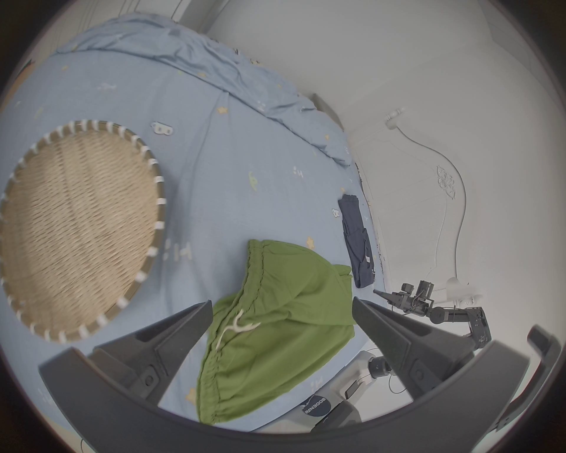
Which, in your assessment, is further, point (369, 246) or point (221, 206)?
point (369, 246)

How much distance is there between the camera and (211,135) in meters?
0.306

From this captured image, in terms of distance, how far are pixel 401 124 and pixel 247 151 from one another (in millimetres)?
1254

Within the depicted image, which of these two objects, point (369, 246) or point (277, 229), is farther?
point (369, 246)

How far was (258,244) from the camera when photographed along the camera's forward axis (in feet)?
0.942

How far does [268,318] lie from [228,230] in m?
0.170

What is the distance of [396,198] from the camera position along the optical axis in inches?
34.22

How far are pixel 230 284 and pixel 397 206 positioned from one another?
106.7 centimetres

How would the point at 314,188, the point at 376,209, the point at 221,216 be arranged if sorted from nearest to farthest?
the point at 221,216 → the point at 314,188 → the point at 376,209

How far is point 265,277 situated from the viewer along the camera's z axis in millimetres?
270

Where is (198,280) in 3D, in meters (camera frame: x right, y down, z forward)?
(-0.133, 0.085, 0.215)

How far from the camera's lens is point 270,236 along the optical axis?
340mm

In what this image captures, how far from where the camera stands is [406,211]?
31.75 inches

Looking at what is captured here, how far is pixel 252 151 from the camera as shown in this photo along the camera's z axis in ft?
1.252

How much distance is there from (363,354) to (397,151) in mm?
1243

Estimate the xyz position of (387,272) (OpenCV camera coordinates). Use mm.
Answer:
(673, 291, 843)

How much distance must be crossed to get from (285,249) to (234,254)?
10.3cm

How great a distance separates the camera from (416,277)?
705 mm

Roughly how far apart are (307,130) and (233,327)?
0.727 metres

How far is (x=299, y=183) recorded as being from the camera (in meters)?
0.482

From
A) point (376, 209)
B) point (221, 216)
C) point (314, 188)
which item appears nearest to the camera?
point (221, 216)

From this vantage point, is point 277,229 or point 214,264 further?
point 277,229

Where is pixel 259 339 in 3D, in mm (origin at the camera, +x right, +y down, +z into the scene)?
(-41, 195, 226)
